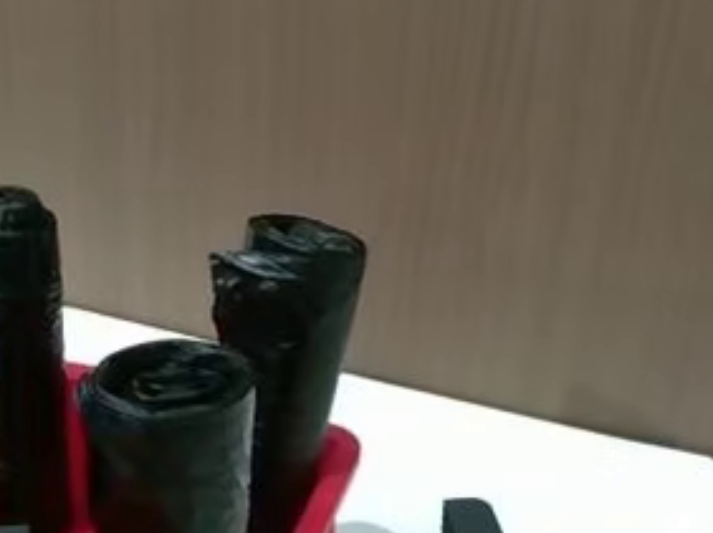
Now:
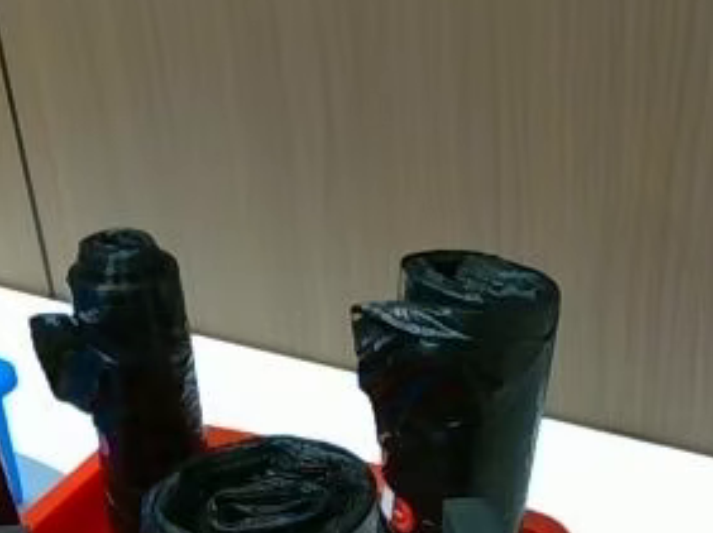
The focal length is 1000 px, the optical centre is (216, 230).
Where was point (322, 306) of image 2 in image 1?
[138, 268]
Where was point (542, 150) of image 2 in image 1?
[336, 143]
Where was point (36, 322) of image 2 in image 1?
out of view
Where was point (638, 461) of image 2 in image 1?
[396, 400]
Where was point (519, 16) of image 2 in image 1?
[326, 32]
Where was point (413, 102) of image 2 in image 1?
[232, 95]
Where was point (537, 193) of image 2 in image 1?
[330, 178]
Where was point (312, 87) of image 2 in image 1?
[144, 75]
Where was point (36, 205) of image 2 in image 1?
out of view
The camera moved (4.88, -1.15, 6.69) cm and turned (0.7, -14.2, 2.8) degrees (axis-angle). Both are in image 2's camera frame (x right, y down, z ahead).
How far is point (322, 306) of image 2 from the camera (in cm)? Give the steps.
Same point in image 1: (138, 268)
Lens distortion: small
Without the rotation = (138, 268) rotated by (-0.7, 14.2, -2.8) degrees = (390, 278)
Shift in x = 390 − 322 = 68 px
Pixels from centre = 390 − 216 = 174 px
Depth = (focal length × move right − pixels from centre × move ahead) ÷ shift = (1000 × 4.88 − 174 × 6.69) ÷ 68 = (4880 − 1164.06) ÷ 68 = 3715.94 ÷ 68 = 54.6 cm
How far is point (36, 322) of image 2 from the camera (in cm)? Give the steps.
Same point in image 1: out of view, so can't triangulate
Depth by eye ≈ 34.1 cm
